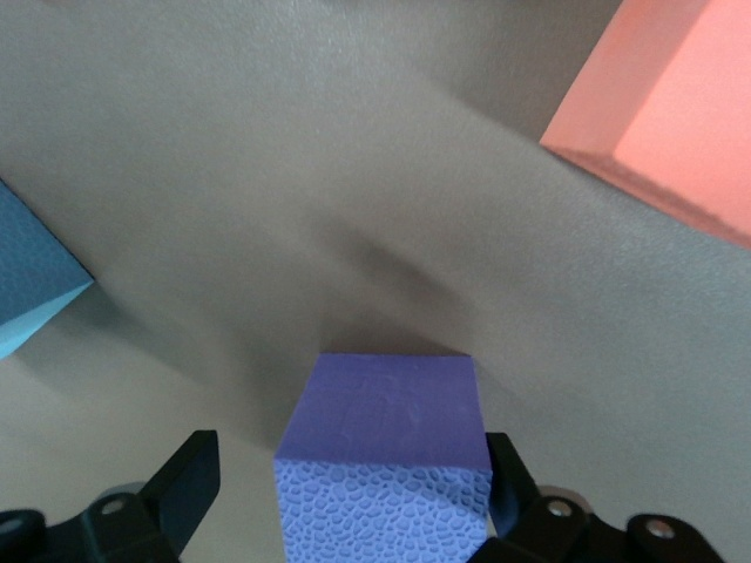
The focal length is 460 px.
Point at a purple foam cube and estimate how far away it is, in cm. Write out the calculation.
Location: (381, 462)
Opposite edges: (275, 458), (488, 458)
Apparent span = 488 − 275 = 213 px
Actual span ≈ 5.9 cm
Depth = focal length × actual span / apparent span = 460 × 5.9 / 213 = 12.7 cm
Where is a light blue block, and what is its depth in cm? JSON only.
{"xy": [42, 278], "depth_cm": 16.1}
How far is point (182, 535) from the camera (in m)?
0.12
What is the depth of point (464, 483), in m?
0.12
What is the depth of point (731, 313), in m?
0.16
